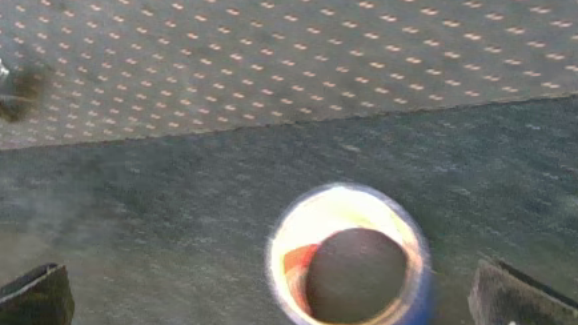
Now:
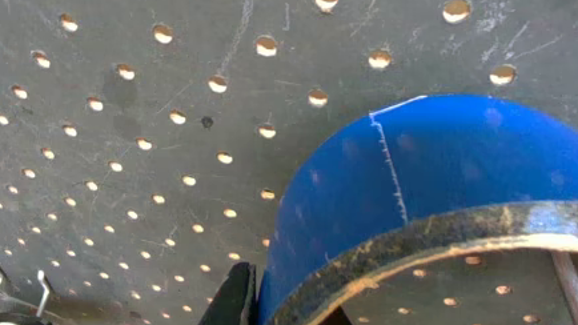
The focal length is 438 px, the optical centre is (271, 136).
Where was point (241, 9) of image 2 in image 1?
out of view
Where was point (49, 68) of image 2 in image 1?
out of view
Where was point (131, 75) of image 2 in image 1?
out of view
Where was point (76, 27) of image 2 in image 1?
out of view
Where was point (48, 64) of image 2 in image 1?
out of view
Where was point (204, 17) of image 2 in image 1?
out of view
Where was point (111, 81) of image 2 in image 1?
out of view
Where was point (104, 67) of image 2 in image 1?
out of view
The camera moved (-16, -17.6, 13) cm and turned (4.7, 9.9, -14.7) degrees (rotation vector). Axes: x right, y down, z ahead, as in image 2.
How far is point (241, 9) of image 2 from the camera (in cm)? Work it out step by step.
In image 1: out of view, so can't triangulate
Depth ~ 10.1 cm
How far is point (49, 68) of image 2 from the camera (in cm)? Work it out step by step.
In image 1: out of view, so can't triangulate
Depth ~ 12.6 cm
